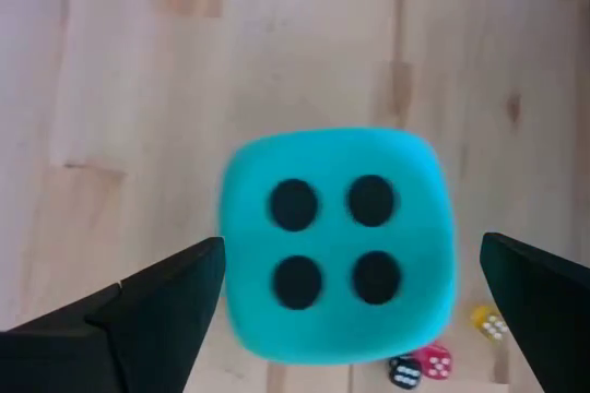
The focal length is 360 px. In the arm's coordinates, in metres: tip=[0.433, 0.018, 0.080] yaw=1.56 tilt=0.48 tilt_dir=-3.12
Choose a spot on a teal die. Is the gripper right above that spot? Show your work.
Teal die: pixel (338, 219)
Spot straight below the gripper: (361, 253)
Gap right in the picture ≈ -0.008 m
Gap up in the picture ≈ 0.011 m
Picture right, in the arm's axes = (cos(yaw), sin(yaw)) = (cos(1.56), sin(1.56)) = (0.011, 1.000)
Picture up, in the arm's axes = (-sin(yaw), cos(yaw)) = (-1.000, 0.011)
Move = gap right × picture right + gap up × picture up = -0.008 × (0.011, 1.000) + 0.011 × (-1.000, 0.011) = (-0.011, -0.008) m
Goal = tip + move = (0.433, 0.018) + (-0.011, -0.008) = (0.422, 0.010) m
Length of the move = √((-0.011)² + (-0.008)²) = 0.014 m
Lined up (within 0.02 m)? 0.014 < 0.02, so yes
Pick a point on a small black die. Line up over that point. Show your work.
Small black die: pixel (406, 369)
Spot straight below the gripper: (361, 253)
Gap right in the picture ≈ 0.028 m
Gap up in the picture ≈ -0.062 m
Picture right, in the arm's axes = (cos(yaw), sin(yaw)) = (cos(1.56), sin(1.56)) = (0.011, 1.000)
Picture up, in the arm's axes = (-sin(yaw), cos(yaw)) = (-1.000, 0.011)
Move = gap right × picture right + gap up × picture up = 0.028 × (0.011, 1.000) + (-0.062) × (-1.000, 0.011) = (0.062, 0.027) m
Goal = tip + move = (0.433, 0.018) + (0.062, 0.027) = (0.495, 0.045) m
Length of the move = √(0.062² + 0.027²) = 0.068 m
Already lined up (within 0.02 m)? 0.068 ≥ 0.02, so no
